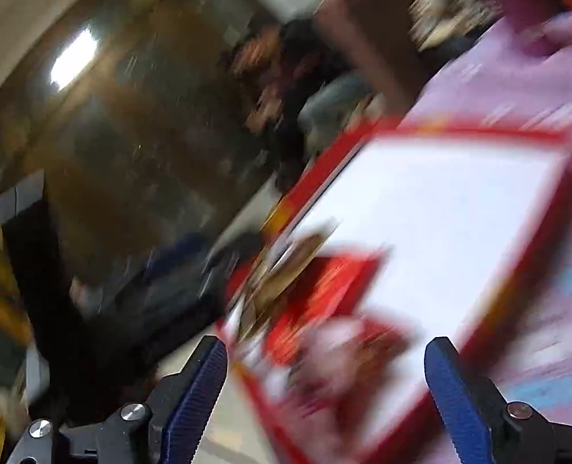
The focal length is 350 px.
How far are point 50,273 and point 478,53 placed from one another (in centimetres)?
48.5

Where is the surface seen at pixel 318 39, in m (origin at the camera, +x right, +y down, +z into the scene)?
(0.138, -0.956, 1.532)

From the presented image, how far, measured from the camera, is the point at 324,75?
1.658 metres

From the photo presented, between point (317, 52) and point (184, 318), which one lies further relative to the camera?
point (317, 52)

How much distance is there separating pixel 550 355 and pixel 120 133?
10.271 ft

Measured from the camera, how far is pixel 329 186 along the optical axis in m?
0.378

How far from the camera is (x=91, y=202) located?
270.4 centimetres

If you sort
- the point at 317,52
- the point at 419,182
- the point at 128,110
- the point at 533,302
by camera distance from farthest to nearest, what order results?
the point at 128,110 > the point at 317,52 > the point at 419,182 > the point at 533,302

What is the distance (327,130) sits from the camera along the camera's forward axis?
1826mm

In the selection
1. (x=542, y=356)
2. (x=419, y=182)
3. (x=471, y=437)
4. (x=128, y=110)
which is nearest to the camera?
(x=471, y=437)

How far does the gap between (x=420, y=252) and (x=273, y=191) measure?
268.8 cm

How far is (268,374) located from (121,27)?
3.281m

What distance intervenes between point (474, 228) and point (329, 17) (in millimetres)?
1250

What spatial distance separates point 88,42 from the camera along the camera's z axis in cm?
238.6

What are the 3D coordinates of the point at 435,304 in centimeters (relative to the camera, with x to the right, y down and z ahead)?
(8.7, 4.2, 18.8)

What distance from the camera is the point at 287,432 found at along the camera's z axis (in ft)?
0.651

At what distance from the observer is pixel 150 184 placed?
286.5 cm

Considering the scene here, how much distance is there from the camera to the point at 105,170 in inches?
106.29

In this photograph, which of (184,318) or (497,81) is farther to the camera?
(497,81)

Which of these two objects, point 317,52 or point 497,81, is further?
point 317,52

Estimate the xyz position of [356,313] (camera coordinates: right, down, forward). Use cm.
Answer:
(4.6, 5.4, 22.5)

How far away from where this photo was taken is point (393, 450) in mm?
143

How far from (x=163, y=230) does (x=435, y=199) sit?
2.991 meters
